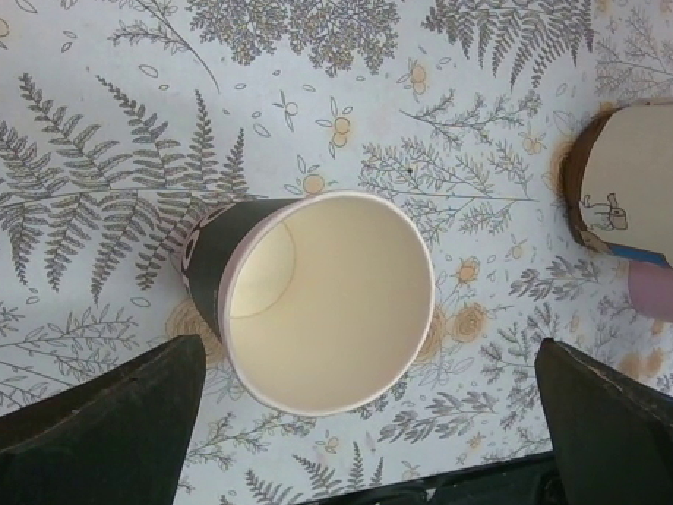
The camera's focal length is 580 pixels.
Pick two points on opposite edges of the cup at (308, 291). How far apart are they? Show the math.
Actual size ~ 8.2 cm
Endpoints: (299, 200), (321, 415)
Apparent size = sqrt((321 - 299)**2 + (415 - 200)**2) = 216 px
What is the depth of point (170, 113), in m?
0.271
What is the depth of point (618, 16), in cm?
42.7
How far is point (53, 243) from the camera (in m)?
0.255
